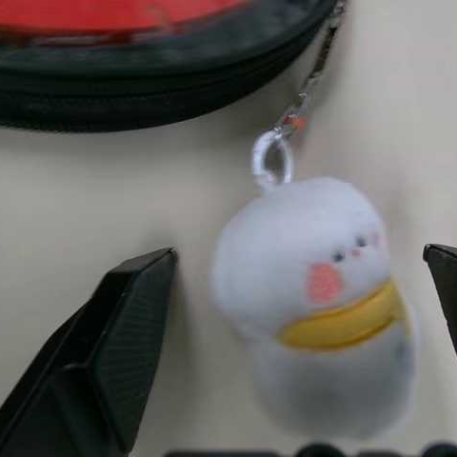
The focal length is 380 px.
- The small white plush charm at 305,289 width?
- Approx. 4.1 cm.
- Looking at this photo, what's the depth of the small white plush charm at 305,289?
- Approx. 8.3 cm.
